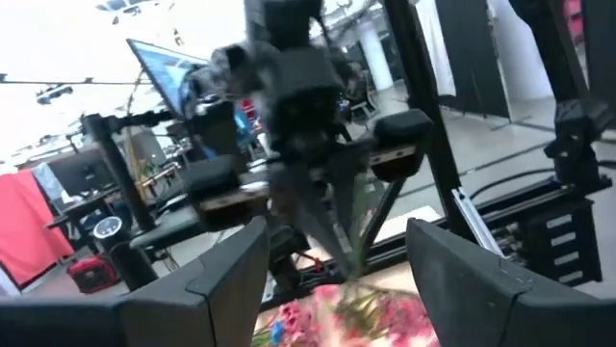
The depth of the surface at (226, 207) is 8.7 in.
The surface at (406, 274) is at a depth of 22.6 in.
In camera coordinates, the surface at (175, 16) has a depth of 143.1 in.
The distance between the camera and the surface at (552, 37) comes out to 20.9 in.
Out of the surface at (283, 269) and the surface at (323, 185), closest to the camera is the surface at (323, 185).
